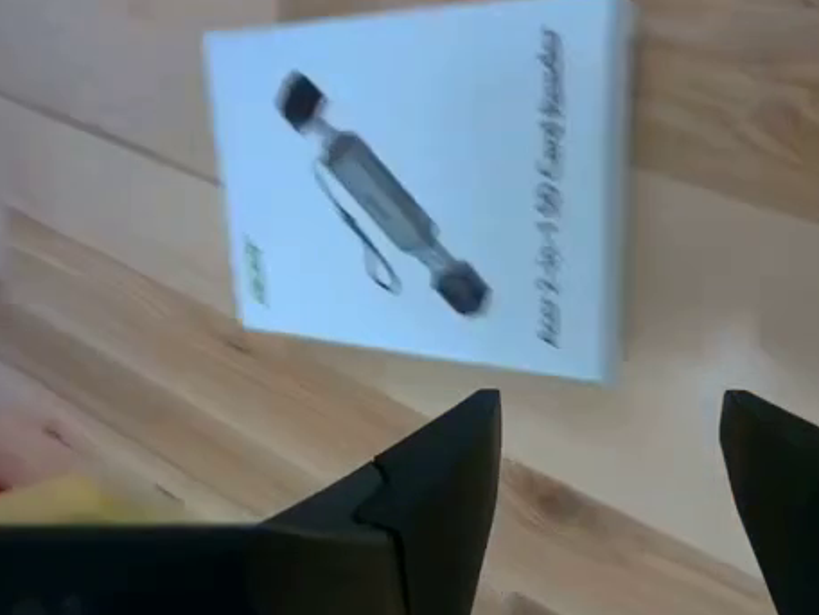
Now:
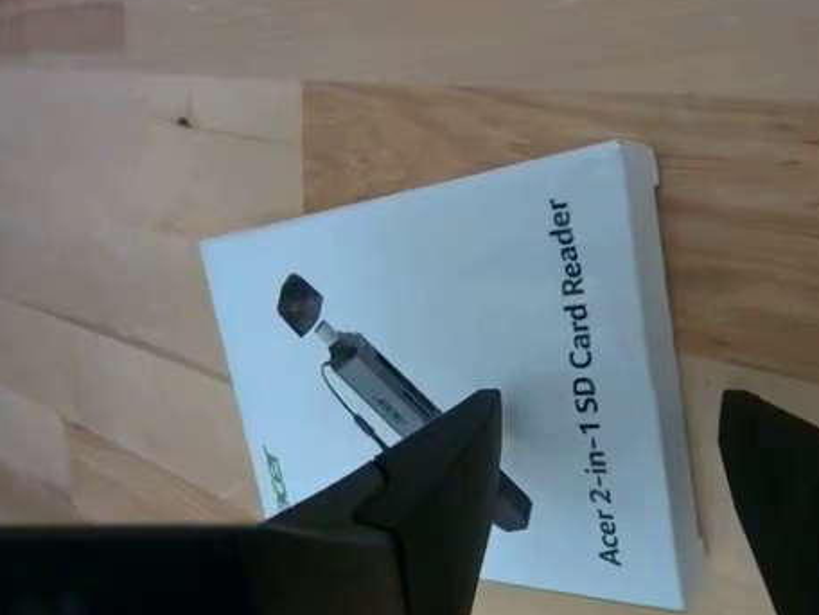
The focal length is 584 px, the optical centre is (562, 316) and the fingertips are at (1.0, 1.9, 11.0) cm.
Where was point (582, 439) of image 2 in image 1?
[537, 235]
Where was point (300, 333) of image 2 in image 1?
[295, 128]
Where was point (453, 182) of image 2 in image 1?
[451, 7]
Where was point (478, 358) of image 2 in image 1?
[459, 160]
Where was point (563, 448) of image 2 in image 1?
[518, 242]
